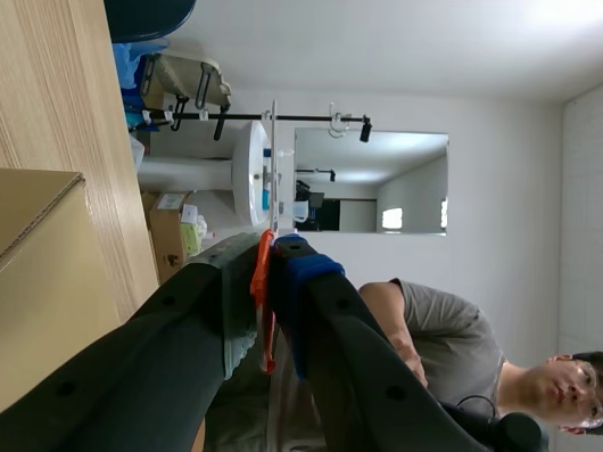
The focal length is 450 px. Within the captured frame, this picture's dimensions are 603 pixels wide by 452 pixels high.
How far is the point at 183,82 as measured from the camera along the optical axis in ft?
6.937

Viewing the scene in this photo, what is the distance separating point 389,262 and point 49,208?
2344mm

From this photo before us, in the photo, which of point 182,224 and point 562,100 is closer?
point 182,224

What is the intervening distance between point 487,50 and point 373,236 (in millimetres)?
1051

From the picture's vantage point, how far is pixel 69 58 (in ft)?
1.201

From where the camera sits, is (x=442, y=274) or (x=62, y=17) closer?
(x=62, y=17)

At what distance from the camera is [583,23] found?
1597 millimetres

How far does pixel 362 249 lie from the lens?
242.7 cm

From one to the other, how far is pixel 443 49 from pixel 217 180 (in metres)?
1.200

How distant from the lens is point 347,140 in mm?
2493

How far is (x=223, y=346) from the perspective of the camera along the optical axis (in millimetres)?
101

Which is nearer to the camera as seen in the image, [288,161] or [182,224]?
[182,224]

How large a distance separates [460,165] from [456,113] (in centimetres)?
28.2

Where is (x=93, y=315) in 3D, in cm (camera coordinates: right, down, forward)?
(-8.7, 3.8, 18.6)

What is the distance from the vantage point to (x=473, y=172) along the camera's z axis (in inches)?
94.15

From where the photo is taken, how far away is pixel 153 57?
1.824 metres

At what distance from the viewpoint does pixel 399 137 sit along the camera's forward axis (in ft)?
7.981

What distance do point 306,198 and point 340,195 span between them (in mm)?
224

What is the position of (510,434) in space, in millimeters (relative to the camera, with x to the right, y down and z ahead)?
(415, 415, 860)

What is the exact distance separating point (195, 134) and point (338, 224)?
93.8 centimetres

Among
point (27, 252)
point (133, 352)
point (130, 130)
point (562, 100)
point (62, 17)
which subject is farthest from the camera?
point (562, 100)

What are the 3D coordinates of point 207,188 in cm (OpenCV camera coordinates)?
(-47.5, -19.0, 227.4)

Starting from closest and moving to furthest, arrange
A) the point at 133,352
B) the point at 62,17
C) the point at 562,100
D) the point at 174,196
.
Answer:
the point at 133,352 → the point at 62,17 → the point at 174,196 → the point at 562,100
